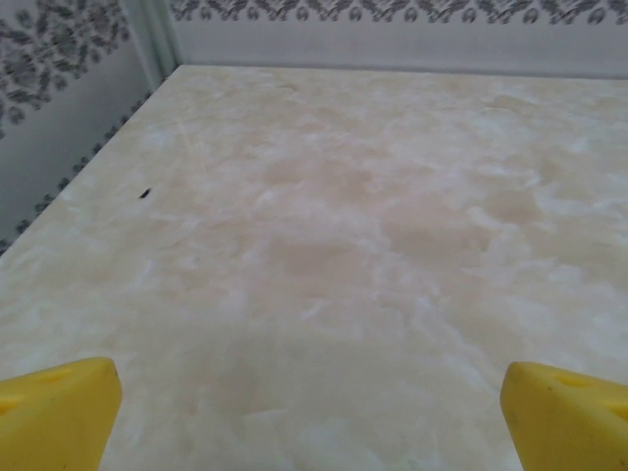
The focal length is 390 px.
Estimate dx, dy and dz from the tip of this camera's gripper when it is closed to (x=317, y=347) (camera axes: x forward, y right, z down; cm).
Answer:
(11.7, 0.4, 2.5)

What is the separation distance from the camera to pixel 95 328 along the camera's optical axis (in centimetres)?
23.0

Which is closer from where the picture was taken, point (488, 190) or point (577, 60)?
point (488, 190)

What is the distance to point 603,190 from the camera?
27.4cm

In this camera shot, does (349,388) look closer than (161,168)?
Yes

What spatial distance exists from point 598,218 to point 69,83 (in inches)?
18.53

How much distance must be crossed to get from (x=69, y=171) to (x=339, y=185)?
0.876 feet

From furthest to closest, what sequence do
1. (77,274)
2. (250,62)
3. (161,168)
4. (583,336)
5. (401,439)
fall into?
(250,62) → (161,168) → (77,274) → (583,336) → (401,439)

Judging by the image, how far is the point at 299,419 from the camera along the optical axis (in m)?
0.187

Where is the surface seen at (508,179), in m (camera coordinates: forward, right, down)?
(0.289, 0.152, -0.045)

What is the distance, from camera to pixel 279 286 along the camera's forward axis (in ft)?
0.788

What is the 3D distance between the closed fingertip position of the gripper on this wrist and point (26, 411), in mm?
57

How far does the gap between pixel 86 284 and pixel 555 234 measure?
12.20 inches

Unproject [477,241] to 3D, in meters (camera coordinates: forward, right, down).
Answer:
(0.251, 0.111, 0.002)

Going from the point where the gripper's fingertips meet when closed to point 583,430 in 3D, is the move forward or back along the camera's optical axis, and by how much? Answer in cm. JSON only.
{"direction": "back", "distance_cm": 2.6}

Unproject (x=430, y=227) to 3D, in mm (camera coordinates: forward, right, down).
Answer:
(263, 83, -8)

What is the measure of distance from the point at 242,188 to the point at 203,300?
0.103m

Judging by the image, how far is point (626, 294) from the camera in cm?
21.8

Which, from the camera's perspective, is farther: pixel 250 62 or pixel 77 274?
pixel 250 62

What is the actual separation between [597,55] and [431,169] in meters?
0.262

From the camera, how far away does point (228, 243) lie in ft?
0.874

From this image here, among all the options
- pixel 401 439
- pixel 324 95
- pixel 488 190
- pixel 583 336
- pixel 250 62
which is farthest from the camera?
pixel 250 62

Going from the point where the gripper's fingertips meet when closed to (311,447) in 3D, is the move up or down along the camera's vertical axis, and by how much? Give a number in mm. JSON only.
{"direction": "down", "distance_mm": 63}

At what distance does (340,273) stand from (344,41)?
321 mm

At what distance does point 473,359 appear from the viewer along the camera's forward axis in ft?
0.656

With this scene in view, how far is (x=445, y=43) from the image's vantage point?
422mm

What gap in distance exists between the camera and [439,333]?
212 millimetres
